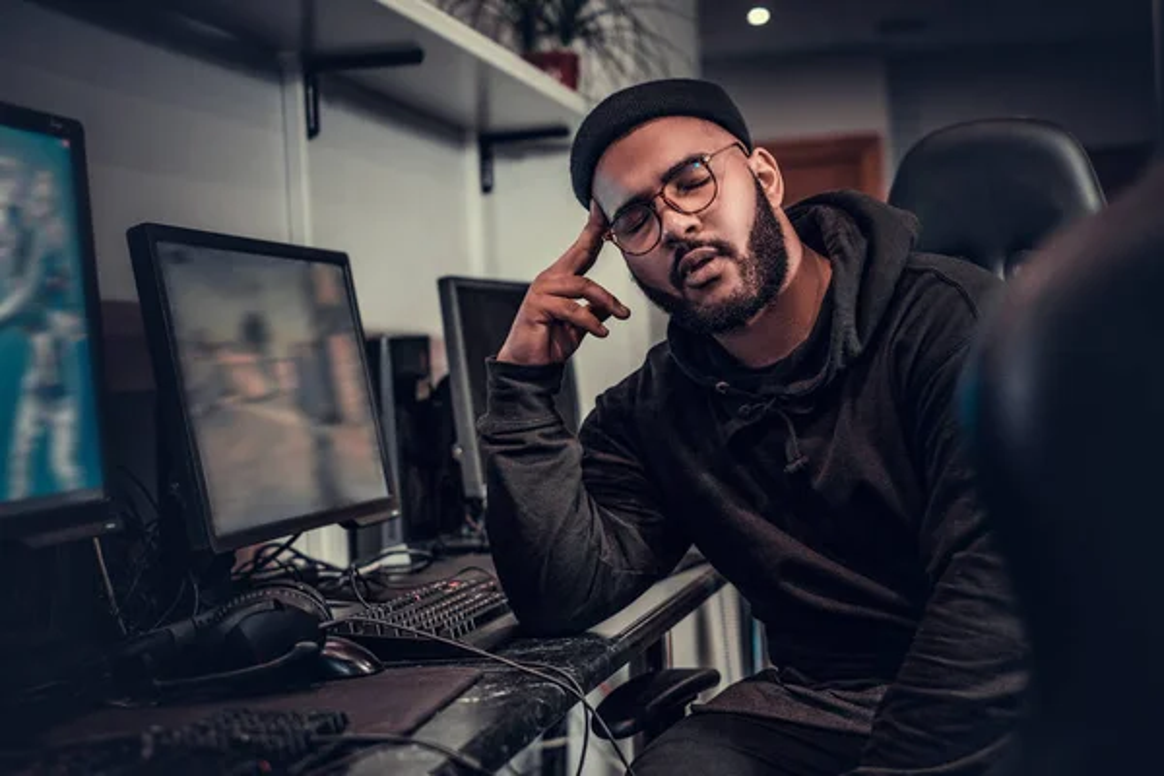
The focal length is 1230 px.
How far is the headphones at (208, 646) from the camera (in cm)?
111.8
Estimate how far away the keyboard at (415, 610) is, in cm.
134.4
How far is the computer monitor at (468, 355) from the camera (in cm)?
196.6
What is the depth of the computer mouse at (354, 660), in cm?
115.8
